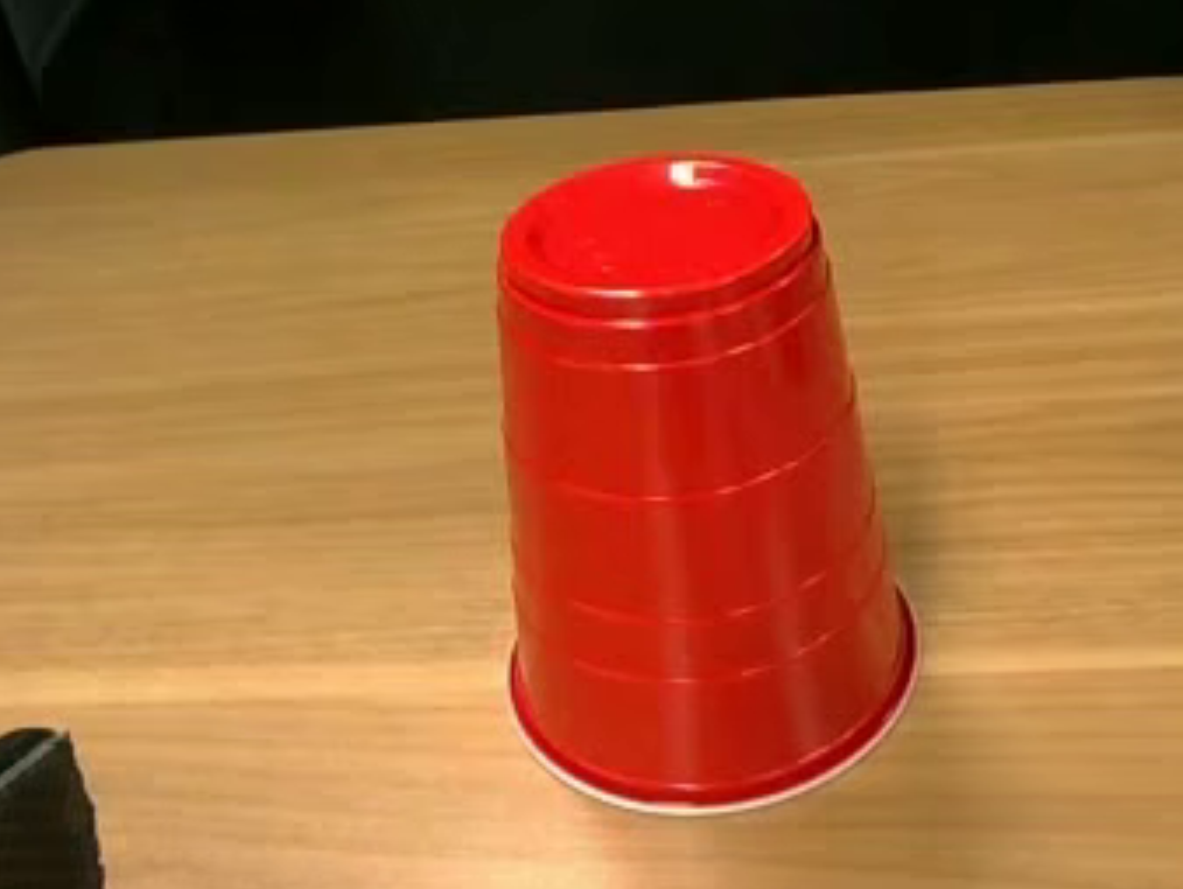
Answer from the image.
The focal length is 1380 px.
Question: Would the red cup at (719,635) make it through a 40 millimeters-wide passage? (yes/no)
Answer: No.

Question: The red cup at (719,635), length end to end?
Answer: 134 millimeters.

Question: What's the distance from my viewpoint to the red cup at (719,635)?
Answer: 268 millimeters.

